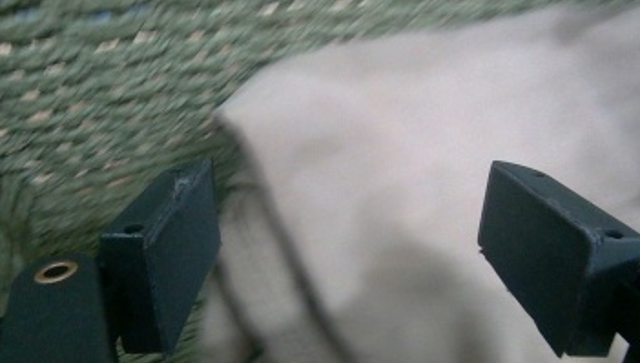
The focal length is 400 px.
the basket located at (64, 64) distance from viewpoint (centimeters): 11.3
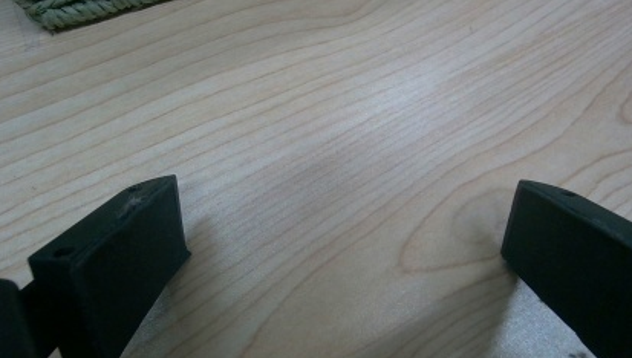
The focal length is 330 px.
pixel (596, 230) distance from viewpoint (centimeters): 6.2
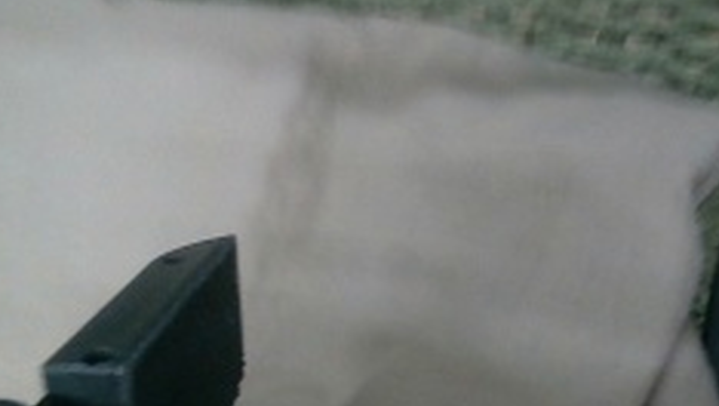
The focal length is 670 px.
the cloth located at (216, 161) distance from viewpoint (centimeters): 15.1
